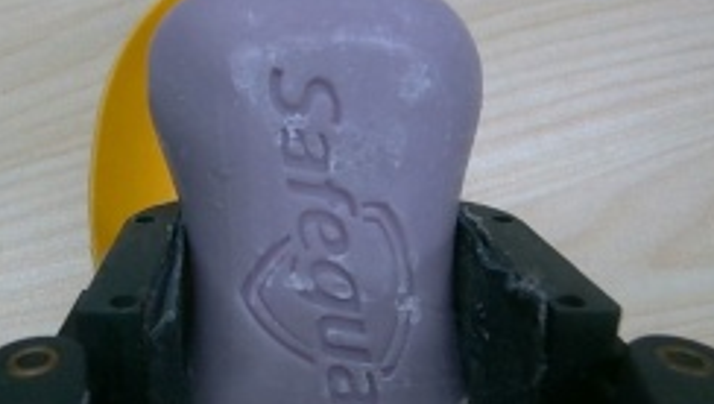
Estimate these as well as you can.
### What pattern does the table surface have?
Light wood grain.

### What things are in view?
A purple bar of soap, black gripper jaws, a yellow-orange curved object and a light wooden surface.

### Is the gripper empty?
No, it isn't.

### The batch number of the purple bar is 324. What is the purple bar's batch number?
The purple bar's batch number is 324.

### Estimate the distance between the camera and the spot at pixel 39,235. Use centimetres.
around 18.2 cm

